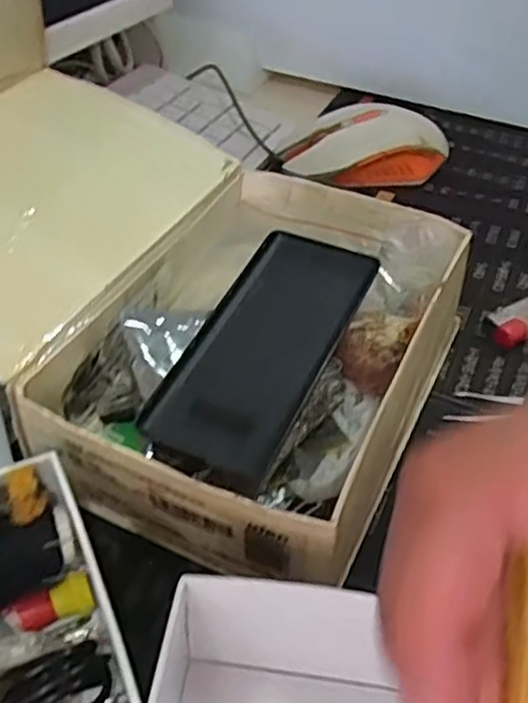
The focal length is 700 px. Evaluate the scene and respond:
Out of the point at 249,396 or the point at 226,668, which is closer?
the point at 226,668

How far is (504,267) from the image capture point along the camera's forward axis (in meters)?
0.42

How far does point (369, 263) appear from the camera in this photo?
1.027 ft

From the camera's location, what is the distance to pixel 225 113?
1.643 feet

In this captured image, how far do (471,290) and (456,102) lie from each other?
304 millimetres

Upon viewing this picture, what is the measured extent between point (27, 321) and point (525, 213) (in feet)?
1.08

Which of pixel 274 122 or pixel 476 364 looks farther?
pixel 274 122

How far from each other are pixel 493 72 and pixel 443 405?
363mm

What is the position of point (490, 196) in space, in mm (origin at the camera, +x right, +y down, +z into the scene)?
(151, -104, 469)

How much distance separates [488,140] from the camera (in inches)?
21.06

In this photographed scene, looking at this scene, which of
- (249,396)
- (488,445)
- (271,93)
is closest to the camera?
(488,445)

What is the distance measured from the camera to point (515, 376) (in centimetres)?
35.1

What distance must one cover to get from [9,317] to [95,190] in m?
0.08

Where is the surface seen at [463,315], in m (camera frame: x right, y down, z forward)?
(0.109, -0.020, 0.383)

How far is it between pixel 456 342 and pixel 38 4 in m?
0.28

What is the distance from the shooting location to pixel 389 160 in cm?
47.1

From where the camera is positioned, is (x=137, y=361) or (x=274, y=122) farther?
(x=274, y=122)

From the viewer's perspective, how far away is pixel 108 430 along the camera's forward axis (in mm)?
295

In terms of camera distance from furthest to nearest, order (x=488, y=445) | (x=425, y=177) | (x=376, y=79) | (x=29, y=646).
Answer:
1. (x=376, y=79)
2. (x=425, y=177)
3. (x=29, y=646)
4. (x=488, y=445)

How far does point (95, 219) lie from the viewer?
317 mm

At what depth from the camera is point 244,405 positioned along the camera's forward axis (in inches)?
10.83

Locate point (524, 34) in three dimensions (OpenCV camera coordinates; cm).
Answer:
(19.1, -23.3, 51.4)

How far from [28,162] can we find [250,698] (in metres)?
0.25
